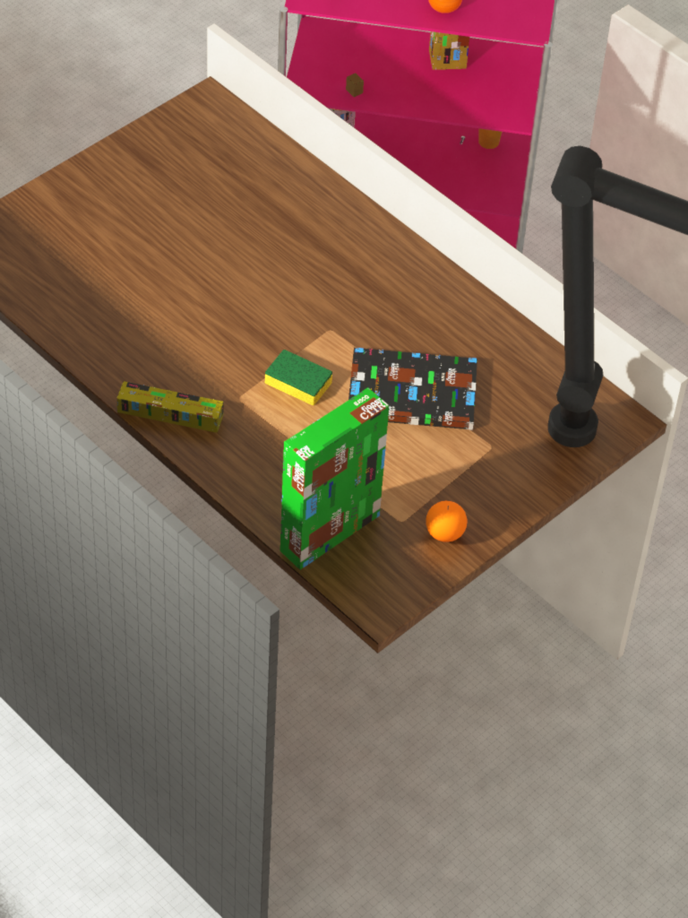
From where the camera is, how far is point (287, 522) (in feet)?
13.721

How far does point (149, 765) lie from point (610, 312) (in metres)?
1.855

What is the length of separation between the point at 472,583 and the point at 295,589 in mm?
391

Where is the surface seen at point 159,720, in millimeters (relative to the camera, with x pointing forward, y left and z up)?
(4348, 339, -479)

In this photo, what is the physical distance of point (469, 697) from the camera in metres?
5.014

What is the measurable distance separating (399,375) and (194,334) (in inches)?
16.10

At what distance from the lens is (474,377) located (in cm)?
452.5

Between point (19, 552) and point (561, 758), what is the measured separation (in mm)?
1253

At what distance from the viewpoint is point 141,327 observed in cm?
459.9

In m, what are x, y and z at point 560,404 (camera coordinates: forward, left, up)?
(4.473, -0.409, 0.102)

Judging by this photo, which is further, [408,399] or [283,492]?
[408,399]

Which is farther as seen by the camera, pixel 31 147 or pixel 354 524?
pixel 31 147

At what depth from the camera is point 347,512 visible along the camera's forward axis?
423.0 cm

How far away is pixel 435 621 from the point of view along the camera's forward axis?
5.136m

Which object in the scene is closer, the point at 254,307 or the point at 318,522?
the point at 318,522

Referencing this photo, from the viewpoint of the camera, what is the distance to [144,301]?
4644 mm

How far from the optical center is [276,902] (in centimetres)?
468.5
